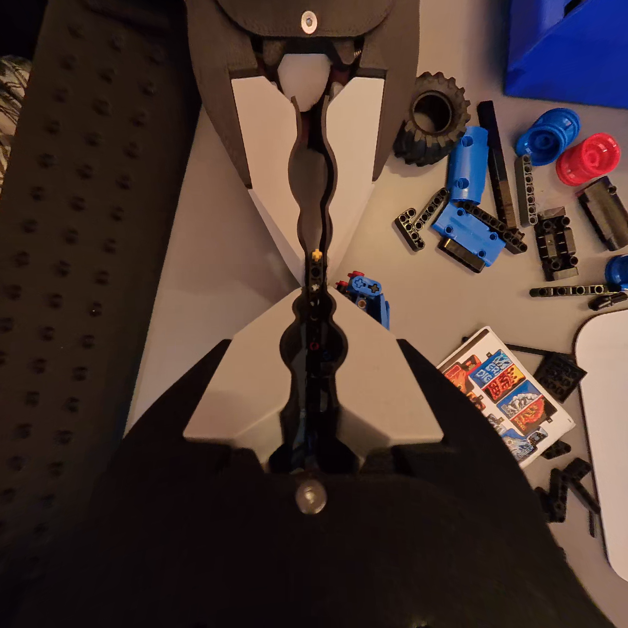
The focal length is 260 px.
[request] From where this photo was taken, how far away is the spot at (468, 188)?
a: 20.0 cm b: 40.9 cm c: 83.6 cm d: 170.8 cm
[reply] a: 20.0 cm
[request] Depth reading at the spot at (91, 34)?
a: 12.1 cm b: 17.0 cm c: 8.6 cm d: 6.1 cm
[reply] b: 17.0 cm
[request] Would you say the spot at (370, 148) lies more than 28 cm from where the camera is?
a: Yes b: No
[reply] b: No
